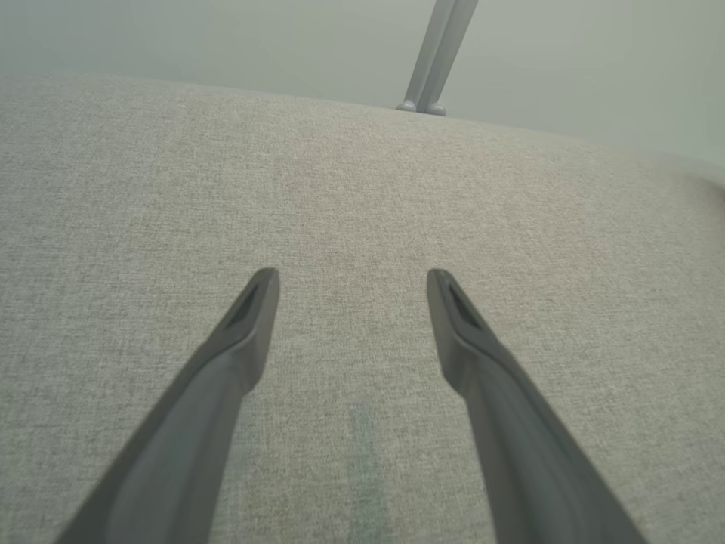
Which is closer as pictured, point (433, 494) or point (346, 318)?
point (433, 494)

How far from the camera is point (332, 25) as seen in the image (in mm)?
551

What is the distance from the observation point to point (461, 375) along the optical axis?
3.19 inches

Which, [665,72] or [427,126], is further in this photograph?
[665,72]

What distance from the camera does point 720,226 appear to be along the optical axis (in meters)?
0.352

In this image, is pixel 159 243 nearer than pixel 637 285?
Yes

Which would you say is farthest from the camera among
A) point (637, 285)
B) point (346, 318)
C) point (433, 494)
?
point (637, 285)

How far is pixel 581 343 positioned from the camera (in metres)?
0.204

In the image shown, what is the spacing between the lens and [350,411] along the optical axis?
0.153 m

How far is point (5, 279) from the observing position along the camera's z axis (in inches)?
5.90

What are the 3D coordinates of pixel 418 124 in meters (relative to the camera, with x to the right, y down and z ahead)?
(0.054, -0.142, 0.349)

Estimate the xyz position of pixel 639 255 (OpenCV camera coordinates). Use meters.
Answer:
(0.202, -0.012, 0.273)

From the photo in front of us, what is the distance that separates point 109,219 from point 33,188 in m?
0.050

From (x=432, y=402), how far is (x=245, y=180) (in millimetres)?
165

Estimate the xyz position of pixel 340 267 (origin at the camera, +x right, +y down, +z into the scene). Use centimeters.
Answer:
(-1.1, -0.3, 19.7)

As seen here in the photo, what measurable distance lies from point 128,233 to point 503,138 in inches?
13.36

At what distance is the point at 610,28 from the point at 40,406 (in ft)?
2.959

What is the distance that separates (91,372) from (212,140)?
0.560ft

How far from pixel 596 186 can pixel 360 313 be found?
276 millimetres

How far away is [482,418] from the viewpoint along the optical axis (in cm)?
7.1

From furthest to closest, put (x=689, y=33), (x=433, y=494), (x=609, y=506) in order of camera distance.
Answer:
(x=689, y=33) → (x=433, y=494) → (x=609, y=506)

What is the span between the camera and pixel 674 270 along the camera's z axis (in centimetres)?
27.4

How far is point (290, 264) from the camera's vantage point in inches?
7.52
